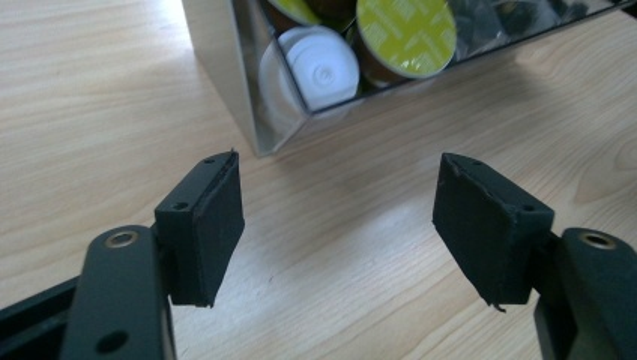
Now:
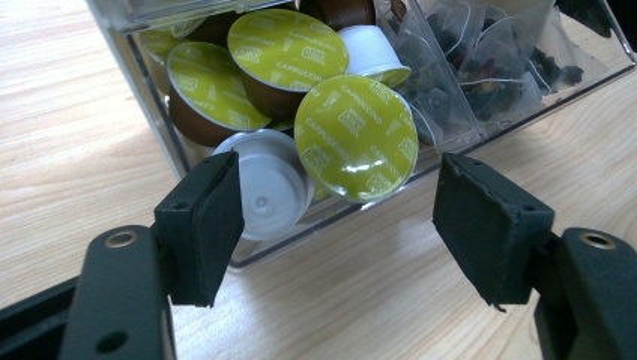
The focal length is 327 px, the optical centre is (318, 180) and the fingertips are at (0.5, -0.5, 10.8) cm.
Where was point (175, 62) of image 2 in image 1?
out of view
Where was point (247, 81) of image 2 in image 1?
out of view
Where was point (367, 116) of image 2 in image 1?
[416, 5]
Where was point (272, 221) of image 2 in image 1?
[333, 86]
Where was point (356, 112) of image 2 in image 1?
[407, 1]
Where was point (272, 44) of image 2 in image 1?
out of view
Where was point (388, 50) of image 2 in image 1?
out of view
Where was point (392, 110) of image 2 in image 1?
[435, 4]
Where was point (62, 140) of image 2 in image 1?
[104, 59]
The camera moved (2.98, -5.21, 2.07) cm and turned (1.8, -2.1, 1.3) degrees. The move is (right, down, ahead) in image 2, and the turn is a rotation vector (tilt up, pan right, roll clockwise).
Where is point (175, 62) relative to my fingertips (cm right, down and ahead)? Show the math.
In image 1: out of view, so can't triangulate
Estimated depth ≈ 14.1 cm
Right of the camera = (x − centre x) × depth / focal length = (175 − 318) × 14.1 / 327 = -6.2 cm
Down from the camera = (y − centre y) × depth / focal length = (62 − 180) × 14.1 / 327 = -5.1 cm
From the fingertips = (right, down, depth) − fingertips = (-6.2, -5.1, 14.1) − (0.5, -0.5, 10.8) = (-6.7, -4.6, 3.3) cm
If I closed now, would that point be between the fingertips? no
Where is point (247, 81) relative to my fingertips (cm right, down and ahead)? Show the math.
In image 1: out of view, so can't triangulate
Estimated depth ≈ 14.1 cm
Right of the camera = (x − centre x) × depth / focal length = (247 − 318) × 14.1 / 327 = -3.1 cm
Down from the camera = (y − centre y) × depth / focal length = (81 − 180) × 14.1 / 327 = -4.3 cm
From the fingertips = (right, down, depth) − fingertips = (-3.1, -4.3, 14.1) − (0.5, -0.5, 10.8) = (-3.6, -3.8, 3.3) cm
If I closed now, would that point be between the fingertips? no
